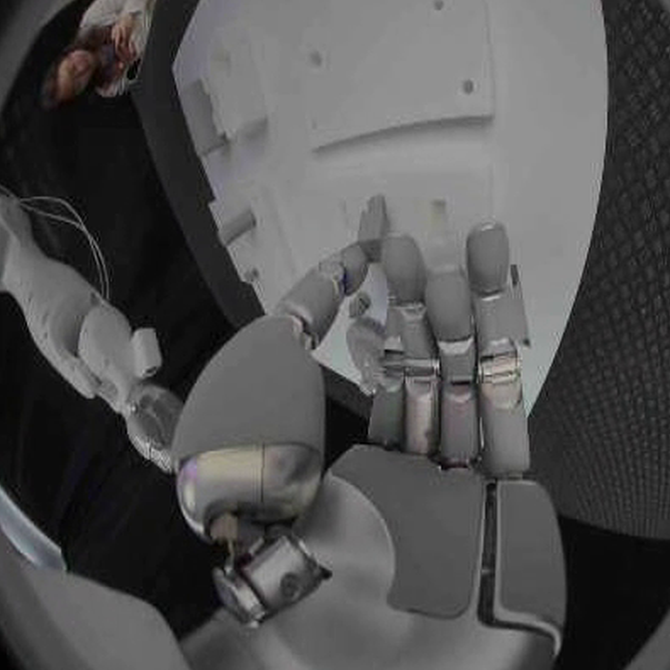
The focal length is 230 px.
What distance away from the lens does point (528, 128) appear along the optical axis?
60mm

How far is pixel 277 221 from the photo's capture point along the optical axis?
204 mm

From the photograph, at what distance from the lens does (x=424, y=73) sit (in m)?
0.070

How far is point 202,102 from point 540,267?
284 millimetres

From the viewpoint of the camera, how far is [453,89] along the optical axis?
66 mm

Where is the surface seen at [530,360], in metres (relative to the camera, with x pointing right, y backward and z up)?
(0.129, -0.120, -0.016)

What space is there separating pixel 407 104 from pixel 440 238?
0.191 ft

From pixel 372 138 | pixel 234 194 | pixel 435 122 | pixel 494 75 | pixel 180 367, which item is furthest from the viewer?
pixel 180 367

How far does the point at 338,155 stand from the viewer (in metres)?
0.130

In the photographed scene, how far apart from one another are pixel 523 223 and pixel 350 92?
0.104 m

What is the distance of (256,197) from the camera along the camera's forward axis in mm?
194

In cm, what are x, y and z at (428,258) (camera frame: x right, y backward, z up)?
(5.4, -12.5, 3.5)

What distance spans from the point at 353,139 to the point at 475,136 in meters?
0.070

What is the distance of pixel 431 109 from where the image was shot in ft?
0.254

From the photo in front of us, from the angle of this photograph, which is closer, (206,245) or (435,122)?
(435,122)

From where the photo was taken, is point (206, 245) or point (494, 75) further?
point (206, 245)

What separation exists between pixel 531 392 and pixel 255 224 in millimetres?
269

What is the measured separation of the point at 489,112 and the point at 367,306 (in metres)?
0.141

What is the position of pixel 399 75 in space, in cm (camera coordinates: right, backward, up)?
(2.6, -7.6, 9.4)

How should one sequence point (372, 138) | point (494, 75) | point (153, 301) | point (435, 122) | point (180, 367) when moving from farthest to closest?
point (180, 367), point (153, 301), point (372, 138), point (435, 122), point (494, 75)

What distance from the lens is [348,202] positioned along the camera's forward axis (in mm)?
140

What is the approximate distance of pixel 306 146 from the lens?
141 mm

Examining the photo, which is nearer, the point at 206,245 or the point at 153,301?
the point at 206,245
